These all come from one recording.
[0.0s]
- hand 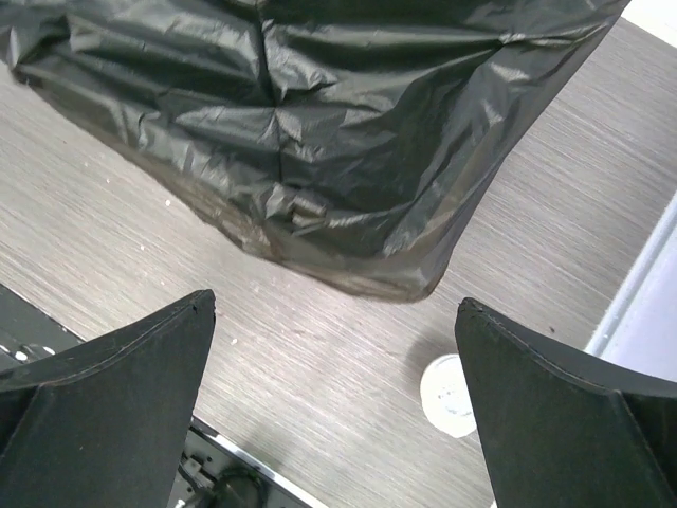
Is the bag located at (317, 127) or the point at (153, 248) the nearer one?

The bag located at (317, 127)

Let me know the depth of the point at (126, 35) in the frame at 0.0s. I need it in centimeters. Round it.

17 centimetres

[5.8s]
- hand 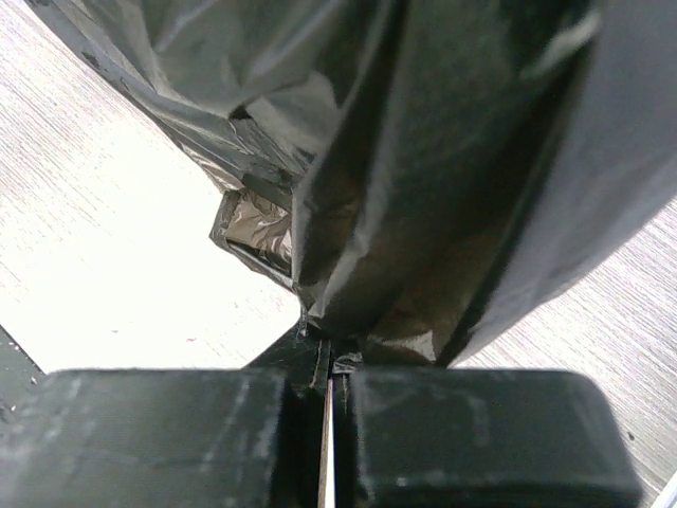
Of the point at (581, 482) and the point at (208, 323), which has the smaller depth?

The point at (581, 482)

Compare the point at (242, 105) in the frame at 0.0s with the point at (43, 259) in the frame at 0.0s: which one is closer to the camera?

The point at (242, 105) in the frame at 0.0s

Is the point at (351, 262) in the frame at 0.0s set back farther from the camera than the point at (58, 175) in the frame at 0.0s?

No

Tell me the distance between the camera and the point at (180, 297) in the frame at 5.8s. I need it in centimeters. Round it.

39 centimetres

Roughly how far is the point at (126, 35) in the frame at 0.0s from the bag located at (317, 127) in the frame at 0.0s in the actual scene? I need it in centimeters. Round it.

9 centimetres

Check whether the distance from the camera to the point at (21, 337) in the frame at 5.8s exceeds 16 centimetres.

Yes

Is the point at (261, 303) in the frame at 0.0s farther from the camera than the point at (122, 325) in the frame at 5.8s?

Yes

